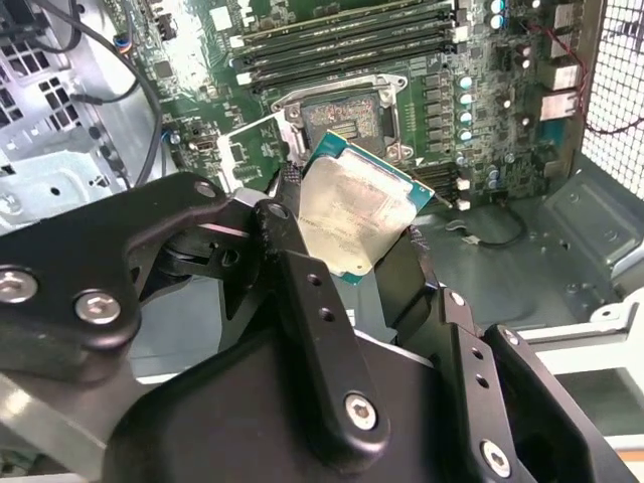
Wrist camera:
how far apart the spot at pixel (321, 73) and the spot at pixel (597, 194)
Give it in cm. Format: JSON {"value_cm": 20.4}
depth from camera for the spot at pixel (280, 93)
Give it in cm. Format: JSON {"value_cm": 29.8}
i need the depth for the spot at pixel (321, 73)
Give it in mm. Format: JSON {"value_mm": 287}
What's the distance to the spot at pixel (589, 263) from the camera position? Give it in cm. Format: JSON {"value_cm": 24.5}
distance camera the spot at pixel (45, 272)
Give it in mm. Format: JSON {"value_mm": 60}
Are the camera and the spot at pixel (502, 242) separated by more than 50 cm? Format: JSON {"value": false}
